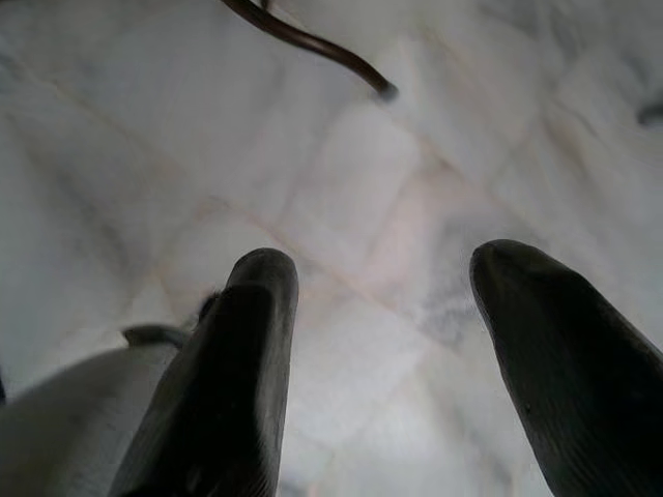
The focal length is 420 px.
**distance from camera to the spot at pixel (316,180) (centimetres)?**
The depth is 63.3 cm.

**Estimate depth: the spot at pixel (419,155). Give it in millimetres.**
Roughly 659 mm from the viewpoint.

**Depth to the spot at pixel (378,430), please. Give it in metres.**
The depth is 0.649 m.

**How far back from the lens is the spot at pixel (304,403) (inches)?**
Maybe 24.9 in.

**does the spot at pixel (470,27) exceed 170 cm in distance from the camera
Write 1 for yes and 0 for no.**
0

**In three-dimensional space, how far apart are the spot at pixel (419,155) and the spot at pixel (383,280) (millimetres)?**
Roughly 204 mm in a straight line.

